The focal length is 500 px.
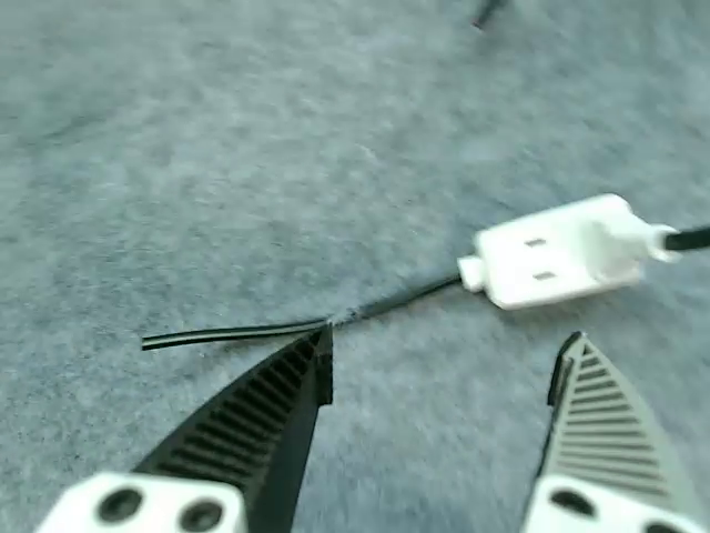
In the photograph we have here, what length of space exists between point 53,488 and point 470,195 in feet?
0.714

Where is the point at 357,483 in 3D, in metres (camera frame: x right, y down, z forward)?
(0.005, 0.091, 0.208)

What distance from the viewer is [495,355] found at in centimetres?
19.4

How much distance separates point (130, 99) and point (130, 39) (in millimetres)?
23

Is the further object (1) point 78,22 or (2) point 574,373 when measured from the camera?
(1) point 78,22

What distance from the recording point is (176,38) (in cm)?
19.8

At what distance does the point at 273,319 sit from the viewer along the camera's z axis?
20.2cm

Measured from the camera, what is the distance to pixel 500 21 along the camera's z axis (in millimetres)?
178

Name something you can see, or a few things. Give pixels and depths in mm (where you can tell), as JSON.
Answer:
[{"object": "white two-slot outlet socket", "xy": [551, 253], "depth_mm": 169}, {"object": "thin black cord", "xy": [233, 331]}]

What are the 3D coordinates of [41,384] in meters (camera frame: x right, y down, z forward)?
(-0.132, 0.053, 0.220)

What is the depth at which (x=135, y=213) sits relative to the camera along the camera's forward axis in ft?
0.675

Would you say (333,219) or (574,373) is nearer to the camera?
(574,373)

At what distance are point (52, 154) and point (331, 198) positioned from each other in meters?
0.118

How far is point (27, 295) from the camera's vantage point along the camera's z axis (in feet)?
0.713

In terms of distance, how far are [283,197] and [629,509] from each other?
0.153 metres

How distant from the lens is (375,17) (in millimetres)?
185

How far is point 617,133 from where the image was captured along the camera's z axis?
17.8cm
